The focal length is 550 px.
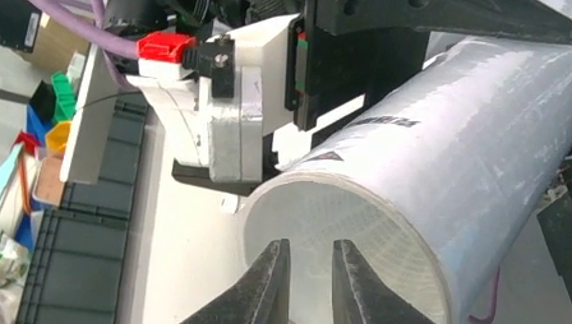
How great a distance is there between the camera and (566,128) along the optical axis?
0.215 m

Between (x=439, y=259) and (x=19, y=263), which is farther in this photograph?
(x=19, y=263)

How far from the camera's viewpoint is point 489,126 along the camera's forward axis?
18.6cm

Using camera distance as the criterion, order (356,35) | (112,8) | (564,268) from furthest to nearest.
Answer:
(564,268), (112,8), (356,35)

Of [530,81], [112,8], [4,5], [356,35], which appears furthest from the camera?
[4,5]

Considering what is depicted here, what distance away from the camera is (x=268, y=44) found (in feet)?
0.811

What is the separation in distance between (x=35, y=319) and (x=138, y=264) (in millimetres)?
460

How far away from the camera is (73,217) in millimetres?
2321

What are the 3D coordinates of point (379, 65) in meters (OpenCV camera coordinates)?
(0.051, -0.052, 0.296)

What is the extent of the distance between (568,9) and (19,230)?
93.48 inches

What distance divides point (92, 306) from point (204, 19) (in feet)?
6.645

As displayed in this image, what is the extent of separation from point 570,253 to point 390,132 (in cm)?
36.5

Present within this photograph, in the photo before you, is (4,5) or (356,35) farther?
(4,5)

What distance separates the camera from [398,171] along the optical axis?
0.153 m

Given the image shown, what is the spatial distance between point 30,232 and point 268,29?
2.307m

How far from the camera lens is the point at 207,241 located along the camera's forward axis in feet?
8.464

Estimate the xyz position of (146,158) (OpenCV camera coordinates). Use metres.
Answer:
(-0.664, -0.014, 2.688)

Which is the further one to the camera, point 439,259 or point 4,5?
point 4,5

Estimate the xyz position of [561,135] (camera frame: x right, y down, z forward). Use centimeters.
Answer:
(10.8, -1.0, 21.0)

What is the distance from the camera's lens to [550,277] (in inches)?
18.55

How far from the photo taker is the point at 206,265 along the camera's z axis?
2509mm

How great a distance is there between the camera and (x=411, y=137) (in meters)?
0.170

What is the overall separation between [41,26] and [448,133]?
83.3 cm
